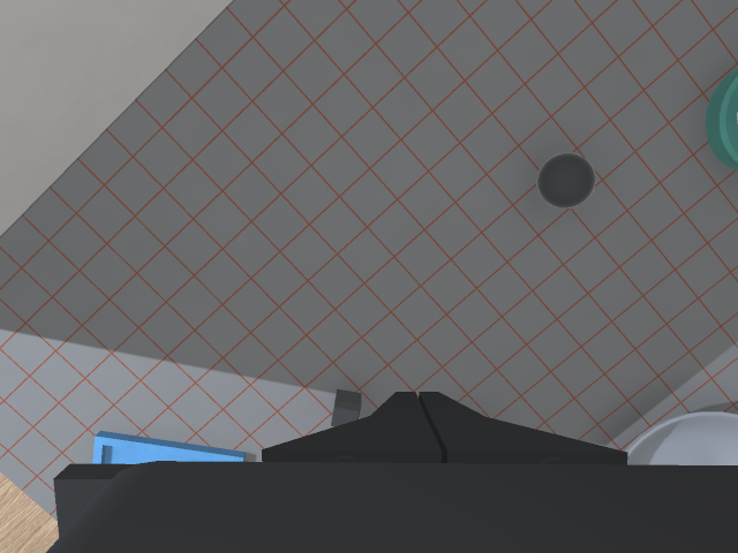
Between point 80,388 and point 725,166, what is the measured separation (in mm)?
571

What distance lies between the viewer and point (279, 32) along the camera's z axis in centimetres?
41.5

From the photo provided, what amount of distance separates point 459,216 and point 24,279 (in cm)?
36.4

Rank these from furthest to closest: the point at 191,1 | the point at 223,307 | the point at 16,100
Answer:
the point at 191,1
the point at 16,100
the point at 223,307

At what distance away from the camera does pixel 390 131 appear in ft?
1.409

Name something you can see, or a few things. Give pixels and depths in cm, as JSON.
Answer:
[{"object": "block", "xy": [346, 407], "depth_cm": 44.5}, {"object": "ball", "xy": [566, 180], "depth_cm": 39.7}]

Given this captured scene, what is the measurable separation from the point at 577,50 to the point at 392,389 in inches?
12.34

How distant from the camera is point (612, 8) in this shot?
0.414 metres

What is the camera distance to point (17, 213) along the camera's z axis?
711 millimetres

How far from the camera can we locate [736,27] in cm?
41.8

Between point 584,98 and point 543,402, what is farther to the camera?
point 543,402

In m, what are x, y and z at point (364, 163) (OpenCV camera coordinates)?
(-0.003, -0.091, 0.434)

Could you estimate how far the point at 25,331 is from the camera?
1.499 feet

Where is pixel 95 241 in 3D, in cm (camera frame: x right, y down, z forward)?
(-22.5, -2.9, 44.3)

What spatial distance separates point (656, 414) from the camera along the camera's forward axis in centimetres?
47.8

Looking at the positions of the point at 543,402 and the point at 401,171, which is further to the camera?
the point at 543,402

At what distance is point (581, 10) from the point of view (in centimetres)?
41.4

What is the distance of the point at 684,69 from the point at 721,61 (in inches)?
1.14
